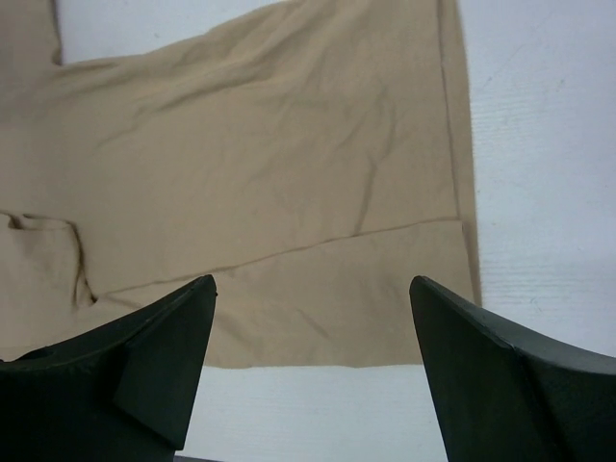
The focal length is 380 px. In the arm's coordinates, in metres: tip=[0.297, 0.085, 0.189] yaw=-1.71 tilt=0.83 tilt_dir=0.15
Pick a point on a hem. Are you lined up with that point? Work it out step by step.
Hem: at (318, 364)
Spot straight below the gripper: (378, 239)
Gap right in the image ≈ -0.054 m
Gap up in the image ≈ -0.121 m
Image right, in the arm's axes = (cos(yaw), sin(yaw)) = (cos(-1.71), sin(-1.71)) = (-0.139, -0.990)
Image up, in the arm's axes = (-sin(yaw), cos(yaw)) = (0.990, -0.139)
Move = gap right × image right + gap up × image up = -0.054 × (-0.139, -0.990) + (-0.121) × (0.990, -0.139) = (-0.112, 0.070) m
New position = tip + move = (0.297, 0.085) + (-0.112, 0.070) = (0.185, 0.155) m
Distance to move = √((-0.112)² + 0.070²) = 0.132 m
Lined up (within 0.02 m)? 0.132 ≥ 0.02, so no
